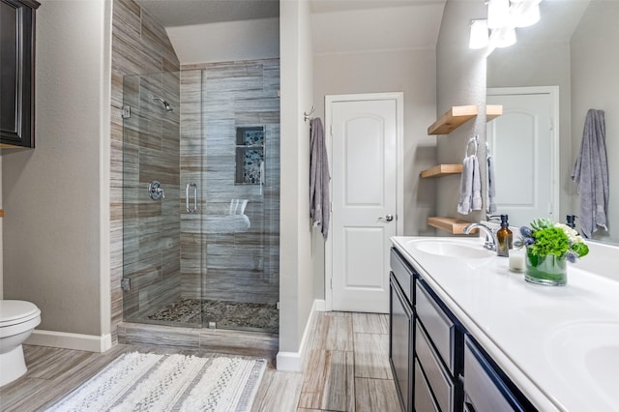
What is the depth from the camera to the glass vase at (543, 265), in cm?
91.7
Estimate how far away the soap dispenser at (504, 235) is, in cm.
132.9
